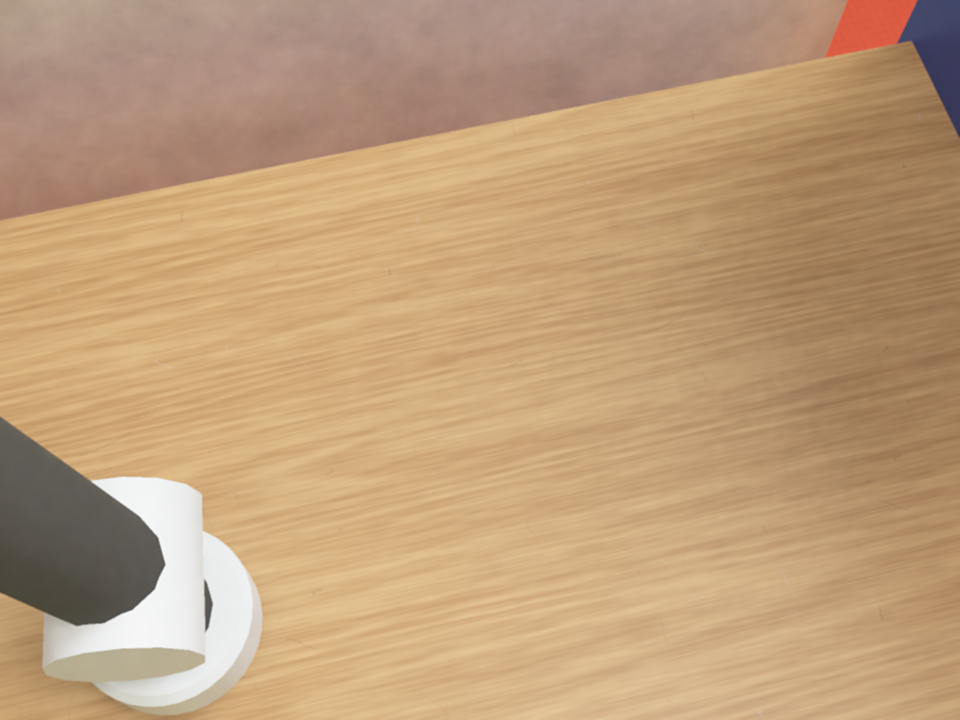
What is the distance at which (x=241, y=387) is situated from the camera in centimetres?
63.7

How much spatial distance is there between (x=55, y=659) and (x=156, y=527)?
6.3 centimetres

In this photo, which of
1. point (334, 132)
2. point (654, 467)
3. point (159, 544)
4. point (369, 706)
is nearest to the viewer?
point (159, 544)

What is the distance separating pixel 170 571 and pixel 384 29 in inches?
16.43

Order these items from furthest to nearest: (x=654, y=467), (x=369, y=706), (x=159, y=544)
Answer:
(x=654, y=467), (x=369, y=706), (x=159, y=544)

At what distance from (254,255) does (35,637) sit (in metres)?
0.234

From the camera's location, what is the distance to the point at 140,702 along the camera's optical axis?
1.761 feet

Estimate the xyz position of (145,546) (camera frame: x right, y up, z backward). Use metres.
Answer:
(-0.131, -0.073, -0.463)

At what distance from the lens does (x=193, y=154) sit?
0.834 meters

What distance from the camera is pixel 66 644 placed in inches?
18.22

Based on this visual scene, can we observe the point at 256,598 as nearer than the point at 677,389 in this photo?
Yes

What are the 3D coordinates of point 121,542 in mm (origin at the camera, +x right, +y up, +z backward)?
(-134, -68, -441)

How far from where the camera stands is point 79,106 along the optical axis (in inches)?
30.01

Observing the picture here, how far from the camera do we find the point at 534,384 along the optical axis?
0.637m

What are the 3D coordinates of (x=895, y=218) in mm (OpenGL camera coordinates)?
(239, 81, -679)

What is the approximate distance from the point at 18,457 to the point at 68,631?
0.397 ft

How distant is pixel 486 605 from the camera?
1.925 feet

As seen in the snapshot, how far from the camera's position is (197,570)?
49.7cm

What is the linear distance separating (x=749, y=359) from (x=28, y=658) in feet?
1.315

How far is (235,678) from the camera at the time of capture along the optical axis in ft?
1.844

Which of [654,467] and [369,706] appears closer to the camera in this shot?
[369,706]

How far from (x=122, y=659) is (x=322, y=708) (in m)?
0.123
